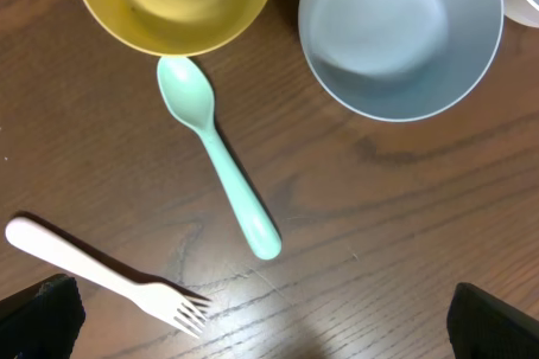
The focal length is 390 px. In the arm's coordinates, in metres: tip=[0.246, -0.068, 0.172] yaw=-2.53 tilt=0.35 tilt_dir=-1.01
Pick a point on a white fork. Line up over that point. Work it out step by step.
White fork: at (156, 296)
Where the gripper would land: (255, 199)
Offset right in the picture ≈ -0.072 m
Offset up in the picture ≈ -0.074 m
Picture right, in the arm's axes = (cos(yaw), sin(yaw)) = (cos(-2.53), sin(-2.53)) = (-0.819, -0.574)
Picture up, in the arm's axes = (-sin(yaw), cos(yaw)) = (0.574, -0.819)
Move = offset right × picture right + offset up × picture up = -0.072 × (-0.819, -0.574) + (-0.074) × (0.574, -0.819) = (0.016, 0.102) m
New position = tip + move = (0.246, -0.068) + (0.016, 0.102) = (0.262, 0.034) m
Length of the move = √(0.016² + 0.102²) = 0.103 m
Lined up to begin with (within 0.02 m)? 0.103 ≥ 0.02, so no
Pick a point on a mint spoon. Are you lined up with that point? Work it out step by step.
Mint spoon: at (184, 84)
Where the gripper would land: (255, 199)
Offset right in the picture ≈ -0.049 m
Offset up in the picture ≈ 0.080 m
Picture right, in the arm's axes = (cos(yaw), sin(yaw)) = (cos(-2.53), sin(-2.53)) = (-0.819, -0.574)
Picture up, in the arm's axes = (-sin(yaw), cos(yaw)) = (0.574, -0.819)
Move = offset right × picture right + offset up × picture up = -0.049 × (-0.819, -0.574) + 0.080 × (0.574, -0.819) = (0.086, -0.037) m
New position = tip + move = (0.246, -0.068) + (0.086, -0.037) = (0.332, -0.105) m
Length of the move = √(0.086² + (-0.037)²) = 0.094 m
Lined up (within 0.02 m)? 0.094 ≥ 0.02, so no
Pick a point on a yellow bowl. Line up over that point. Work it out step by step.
Yellow bowl: at (176, 5)
Where the gripper would land: (255, 199)
Offset right in the picture ≈ -0.055 m
Offset up in the picture ≈ 0.135 m
Picture right, in the arm's axes = (cos(yaw), sin(yaw)) = (cos(-2.53), sin(-2.53)) = (-0.819, -0.574)
Picture up, in the arm's axes = (-sin(yaw), cos(yaw)) = (0.574, -0.819)
Move = offset right × picture right + offset up × picture up = -0.055 × (-0.819, -0.574) + 0.135 × (0.574, -0.819) = (0.123, -0.079) m
New position = tip + move = (0.246, -0.068) + (0.123, -0.079) = (0.369, -0.147) m
Length of the move = √(0.123² + (-0.079)²) = 0.146 m
Lined up to begin with (within 0.02 m)? 0.146 ≥ 0.02, so no
